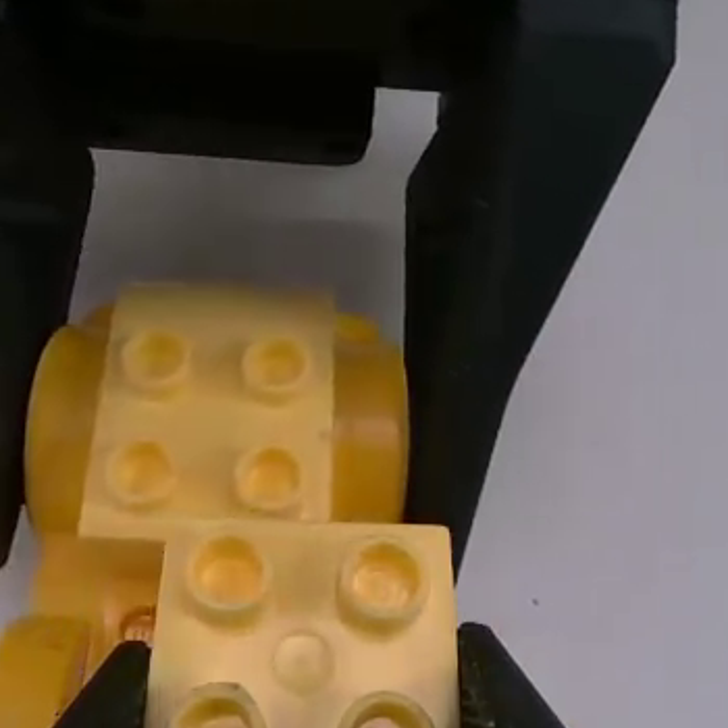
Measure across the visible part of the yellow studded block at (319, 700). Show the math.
Real size ≈ 3.1 cm
Endpoints: (148, 700), (456, 700)
Size in pixels = 456 − 148 = 308 px
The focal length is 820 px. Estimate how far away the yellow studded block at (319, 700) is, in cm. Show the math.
Depth = focal length × real size / size in pixels = 820 × 3.1 / 308 = 8.3 cm
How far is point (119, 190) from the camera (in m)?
0.176
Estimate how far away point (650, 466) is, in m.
0.150
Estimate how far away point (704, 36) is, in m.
0.206
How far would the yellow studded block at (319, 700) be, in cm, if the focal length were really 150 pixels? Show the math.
Depth = focal length × real size / size in pixels = 150 × 3.1 / 308 = 1.5 cm
